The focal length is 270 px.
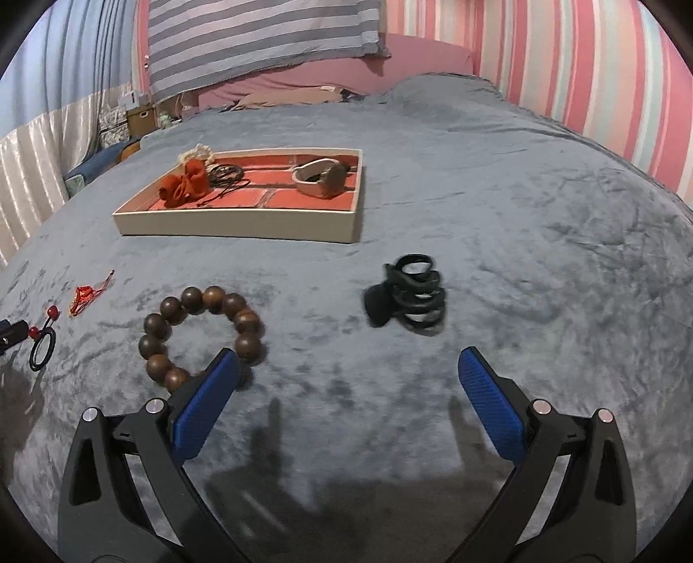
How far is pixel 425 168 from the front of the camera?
0.437m

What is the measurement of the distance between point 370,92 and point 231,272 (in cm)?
178.7

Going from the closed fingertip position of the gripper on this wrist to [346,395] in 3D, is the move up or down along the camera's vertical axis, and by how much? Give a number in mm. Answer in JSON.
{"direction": "down", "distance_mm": 34}

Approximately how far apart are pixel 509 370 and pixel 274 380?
160 millimetres

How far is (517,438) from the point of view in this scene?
5.7cm

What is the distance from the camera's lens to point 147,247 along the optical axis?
0.251m

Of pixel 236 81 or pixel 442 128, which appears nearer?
pixel 442 128

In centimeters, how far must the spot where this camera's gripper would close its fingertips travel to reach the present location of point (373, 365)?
4.1

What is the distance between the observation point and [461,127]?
0.640 metres

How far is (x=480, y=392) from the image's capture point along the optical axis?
8.7cm

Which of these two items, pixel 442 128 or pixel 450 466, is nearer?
pixel 450 466

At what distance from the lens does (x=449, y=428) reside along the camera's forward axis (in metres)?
0.130

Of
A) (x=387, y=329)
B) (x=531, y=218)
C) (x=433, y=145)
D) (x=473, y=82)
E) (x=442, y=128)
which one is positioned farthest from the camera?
(x=473, y=82)

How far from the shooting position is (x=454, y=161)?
46.6 cm

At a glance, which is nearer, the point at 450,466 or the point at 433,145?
the point at 450,466

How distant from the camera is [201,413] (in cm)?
7.1

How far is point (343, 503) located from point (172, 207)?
403mm

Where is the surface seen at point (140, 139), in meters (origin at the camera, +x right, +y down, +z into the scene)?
(-1.566, -1.042, 1.391)

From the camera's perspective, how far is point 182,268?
223 mm

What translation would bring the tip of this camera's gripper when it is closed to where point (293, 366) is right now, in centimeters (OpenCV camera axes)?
(-3.4, 2.1, 3.3)

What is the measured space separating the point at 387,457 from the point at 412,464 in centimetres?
1.5

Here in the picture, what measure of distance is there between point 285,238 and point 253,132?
62.8cm

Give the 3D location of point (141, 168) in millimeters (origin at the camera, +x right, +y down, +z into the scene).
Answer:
(-559, -293, 530)

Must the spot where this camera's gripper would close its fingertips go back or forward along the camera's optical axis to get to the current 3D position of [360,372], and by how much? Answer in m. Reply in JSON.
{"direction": "forward", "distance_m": 0.029}

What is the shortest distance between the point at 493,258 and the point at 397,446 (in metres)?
0.194

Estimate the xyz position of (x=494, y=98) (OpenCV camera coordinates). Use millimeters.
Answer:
(816, -973, 1062)

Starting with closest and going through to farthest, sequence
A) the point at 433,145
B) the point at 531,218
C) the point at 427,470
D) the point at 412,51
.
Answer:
the point at 427,470 → the point at 531,218 → the point at 433,145 → the point at 412,51
